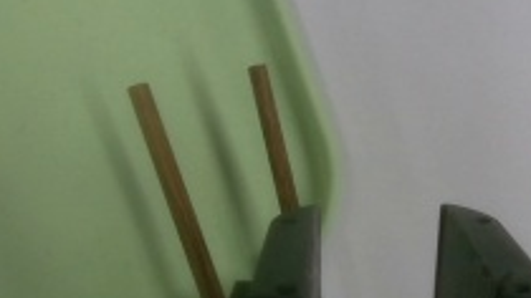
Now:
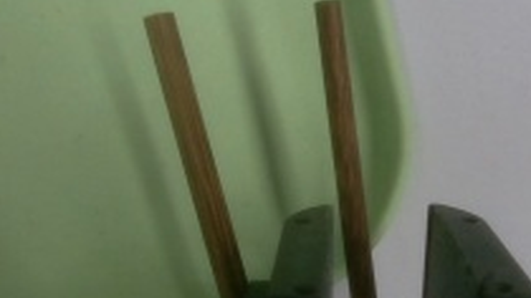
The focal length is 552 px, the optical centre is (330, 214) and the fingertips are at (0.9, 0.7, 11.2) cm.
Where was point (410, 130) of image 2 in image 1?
[341, 154]
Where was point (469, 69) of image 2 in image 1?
[386, 104]
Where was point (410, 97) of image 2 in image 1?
[338, 129]
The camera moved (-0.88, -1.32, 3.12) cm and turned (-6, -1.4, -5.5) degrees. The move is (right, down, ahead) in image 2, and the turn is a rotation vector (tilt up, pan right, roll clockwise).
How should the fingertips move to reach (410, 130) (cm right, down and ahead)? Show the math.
In image 1: (341, 154)
Lens distortion: small
Without the rotation = (341, 154) rotated by (6, 1.4, 5.5) degrees = (363, 97)
Disparity in x = 363 - 410 = -47 px
Pixels from centre = 363 - 330 = 33 px
Depth = (focal length * move right - pixels from centre * move ahead) / disparity = (552 * (-0.88) - 33 * 3.12) / (-47) = (-485.76 - 102.96) / (-47) = -588.72 / (-47) = 12.5 cm
Right of the camera = (x - centre x) * depth / focal length = (410 - 330) * 12.5 / 552 = 1.8 cm
Down from the camera = (y - centre y) * depth / focal length = (130 - 214) * 12.5 / 552 = -1.9 cm
Offset = (right, down, depth) - fingertips = (1.8, -1.9, 12.5) - (0.9, 0.7, 11.2) = (0.9, -2.6, 1.3) cm
Would closing now pinch that exact spot? no
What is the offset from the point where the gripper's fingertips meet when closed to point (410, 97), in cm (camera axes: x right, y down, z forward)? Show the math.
In image 1: (338, 129)
Lens distortion: small
Without the rotation = (338, 129) rotated by (6, 1.4, 5.5) degrees = (363, 70)
Disparity in x = 363 - 410 = -47 px
Pixels from centre = 363 - 330 = 33 px
Depth = (focal length * move right - pixels from centre * move ahead) / disparity = (552 * (-0.88) - 33 * 3.12) / (-47) = (-485.76 - 102.96) / (-47) = -588.72 / (-47) = 12.5 cm
Right of the camera = (x - centre x) * depth / focal length = (410 - 330) * 12.5 / 552 = 1.8 cm
Down from the camera = (y - centre y) * depth / focal length = (97 - 214) * 12.5 / 552 = -2.6 cm
Offset = (right, down, depth) - fingertips = (1.8, -2.6, 12.5) - (0.9, 0.7, 11.2) = (0.9, -3.3, 1.3) cm
Would closing now pinch that exact spot? no
